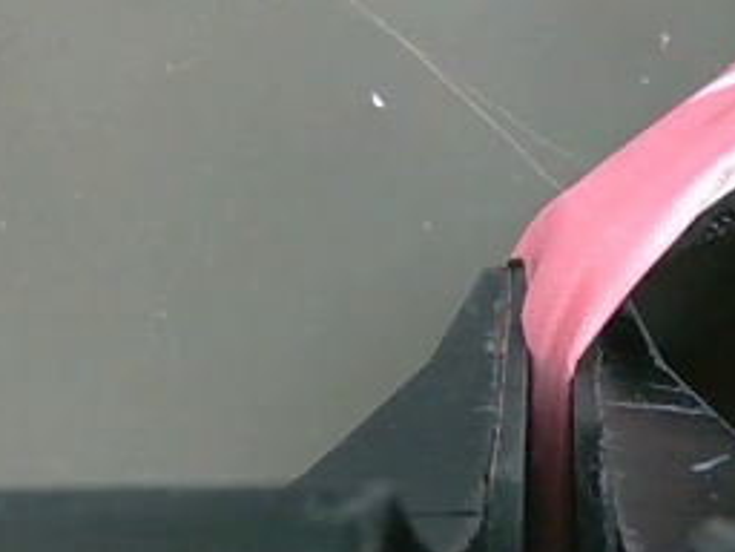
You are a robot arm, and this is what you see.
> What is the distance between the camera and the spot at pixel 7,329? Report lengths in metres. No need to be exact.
0.41 m from the camera.
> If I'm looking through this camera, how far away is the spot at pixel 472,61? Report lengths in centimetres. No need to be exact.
Looks like 42 cm.
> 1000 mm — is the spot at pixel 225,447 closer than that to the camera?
Yes
